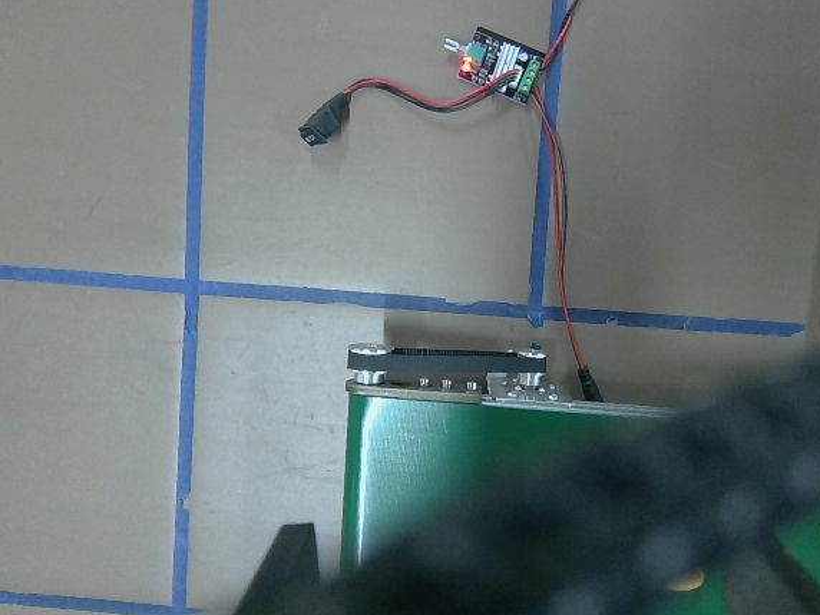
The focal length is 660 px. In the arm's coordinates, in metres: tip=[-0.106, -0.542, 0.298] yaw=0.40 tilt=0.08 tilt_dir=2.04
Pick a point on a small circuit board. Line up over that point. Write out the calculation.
Small circuit board: pixel (492, 53)
Going straight down, the gripper lands at: (488, 374)
Offset right in the picture ≈ 0.008 m
Offset up in the picture ≈ 0.206 m
Picture right, in the arm's axes = (cos(yaw), sin(yaw)) = (cos(0.40), sin(0.40)) = (0.921, 0.389)
Picture up, in the arm's axes = (-sin(yaw), cos(yaw)) = (-0.389, 0.921)
Move = offset right × picture right + offset up × picture up = 0.008 × (0.921, 0.389) + 0.206 × (-0.389, 0.921) = (-0.073, 0.193) m
Target = tip + move = (-0.106, -0.542) + (-0.073, 0.193) = (-0.179, -0.349) m
Distance to move = √((-0.073)² + 0.193²) = 0.206 m
Lined up already (within 0.02 m)? 0.206 ≥ 0.02, so no
